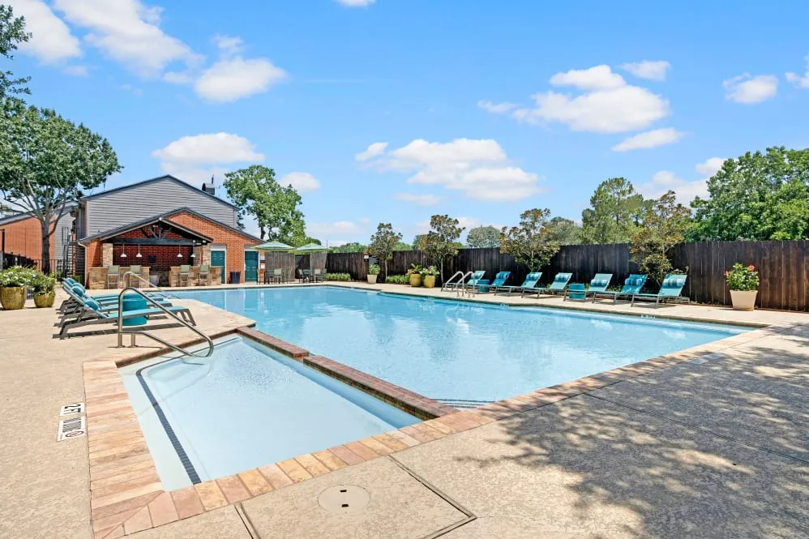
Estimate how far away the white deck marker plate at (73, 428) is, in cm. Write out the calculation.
Edges: (58, 431), (85, 425)
Physical size ≈ 20.9 cm
Apparent size = √((85 − 58)² + (431 − 425)²) = 28 px
Focal length ≈ 440 px
Distance from the camera = focal length × physical size ÷ apparent size = 440 × 20.9 ÷ 28 = 328.4 cm
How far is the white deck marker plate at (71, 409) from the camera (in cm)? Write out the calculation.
Edges: (59, 411), (84, 407)
Physical size ≈ 21.2 cm
Apparent size = √((84 − 59)² + (411 − 407)²) = 25 px
Distance from the camera = focal length × physical size ÷ apparent size = 440 × 21.2 ÷ 25 = 373.1 cm
